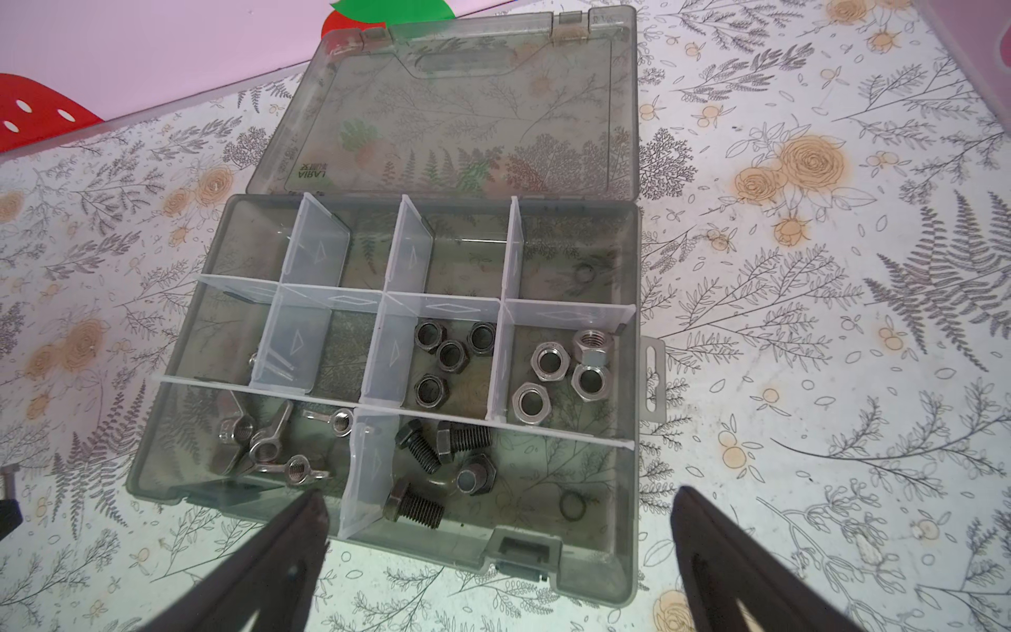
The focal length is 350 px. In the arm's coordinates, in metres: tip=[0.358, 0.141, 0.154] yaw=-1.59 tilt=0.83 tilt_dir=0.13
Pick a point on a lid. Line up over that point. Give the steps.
Lid: pixel (482, 106)
Where the gripper would land: (538, 478)
Gap right in the image ~ -0.040 m
Gap up in the image ~ 0.284 m
Image right, in the arm's axes = (cos(yaw), sin(yaw)) = (cos(-1.59), sin(-1.59)) = (-0.019, -1.000)
Image up, in the arm's axes = (-sin(yaw), cos(yaw)) = (1.000, -0.019)
Move = gap right * image right + gap up * image up = -0.040 * (-0.019, -1.000) + 0.284 * (1.000, -0.019) = (0.285, 0.035) m
Goal = tip + move = (0.358, 0.141) + (0.285, 0.035) = (0.643, 0.176) m
Length of the move = sqrt(0.285**2 + 0.035**2) = 0.287 m
Lined up before moving (within 0.02 m)? 0.287 >= 0.02, so no
